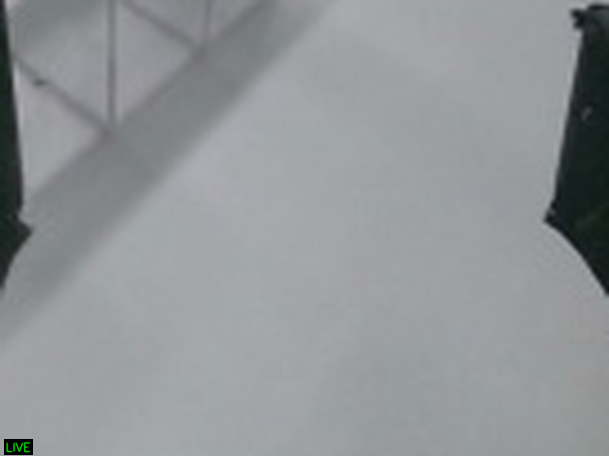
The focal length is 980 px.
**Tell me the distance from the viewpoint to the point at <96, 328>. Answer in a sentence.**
I'd say 24.0 centimeters.

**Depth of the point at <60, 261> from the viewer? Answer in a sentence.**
It's about 24.8 centimeters away.

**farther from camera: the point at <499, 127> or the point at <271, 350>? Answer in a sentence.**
My answer is the point at <499, 127>.

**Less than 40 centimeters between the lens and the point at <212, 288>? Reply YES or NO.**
YES

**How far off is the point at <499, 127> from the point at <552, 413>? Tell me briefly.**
About 9.1 centimeters, straight-line.

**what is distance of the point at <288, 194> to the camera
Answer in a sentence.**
The point at <288, 194> sits about 27.1 centimeters away.

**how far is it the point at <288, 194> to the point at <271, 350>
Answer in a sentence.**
My estimate is 4.8 centimeters.

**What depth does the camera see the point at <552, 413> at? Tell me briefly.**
Looks like 24.7 centimeters.

